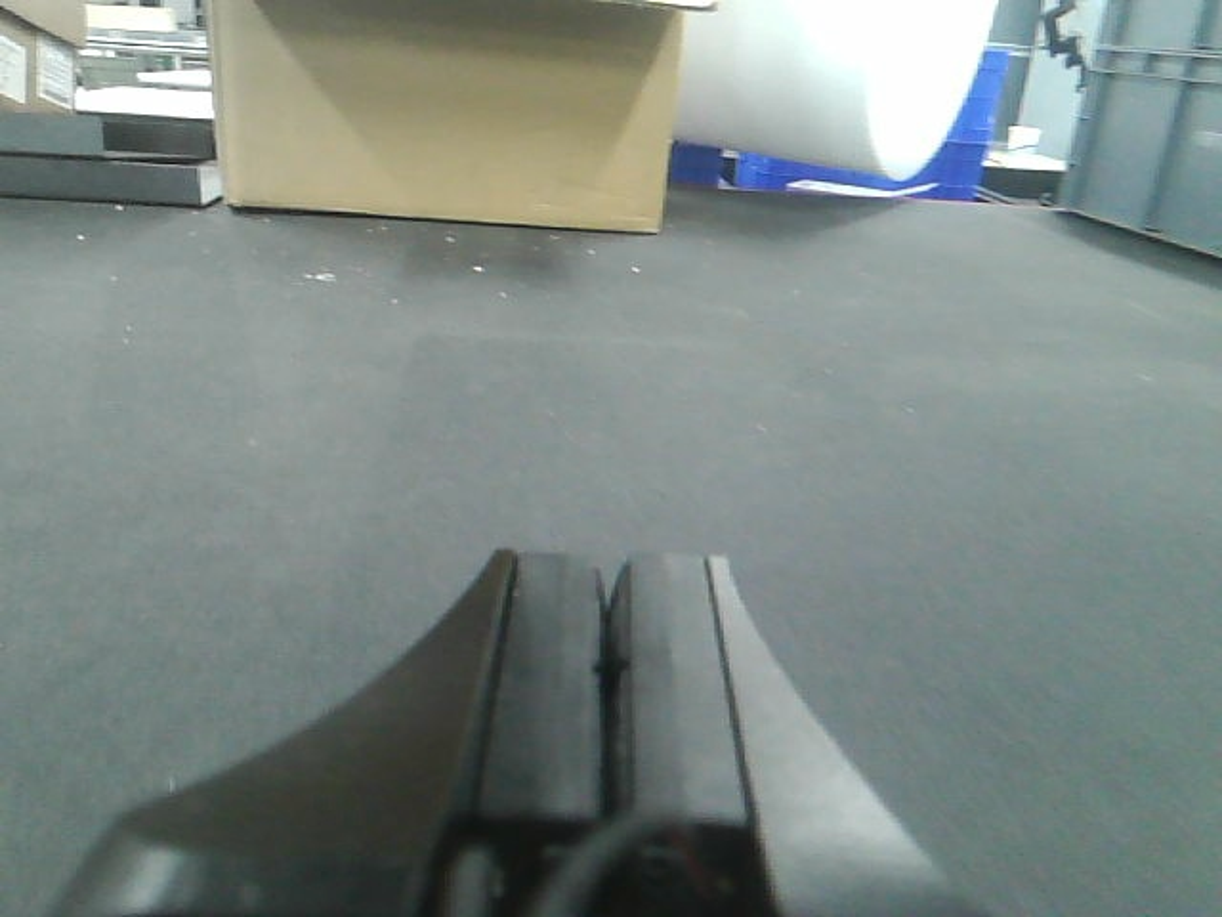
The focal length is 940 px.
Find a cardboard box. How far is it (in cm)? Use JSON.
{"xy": [524, 113], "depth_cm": 92.7}
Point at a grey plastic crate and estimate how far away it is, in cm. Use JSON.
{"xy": [1148, 151], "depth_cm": 115.1}
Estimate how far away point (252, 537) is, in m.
0.38
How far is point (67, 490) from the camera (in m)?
0.41
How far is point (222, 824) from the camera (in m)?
0.06
